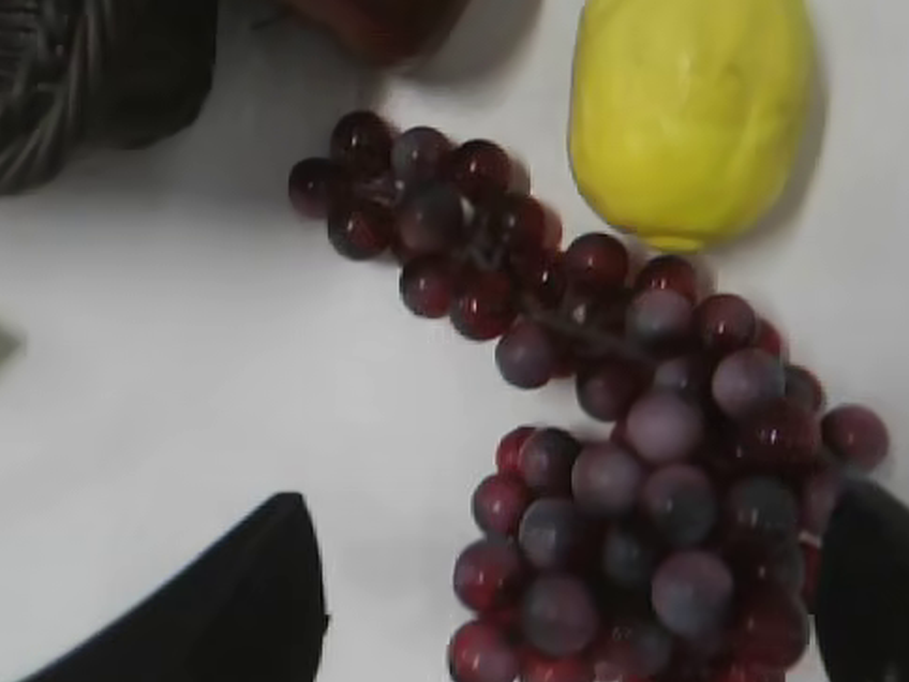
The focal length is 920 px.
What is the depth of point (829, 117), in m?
0.273
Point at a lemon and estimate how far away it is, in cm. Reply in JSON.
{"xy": [690, 92], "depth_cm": 22.0}
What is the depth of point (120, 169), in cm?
30.0
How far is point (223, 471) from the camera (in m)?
0.303
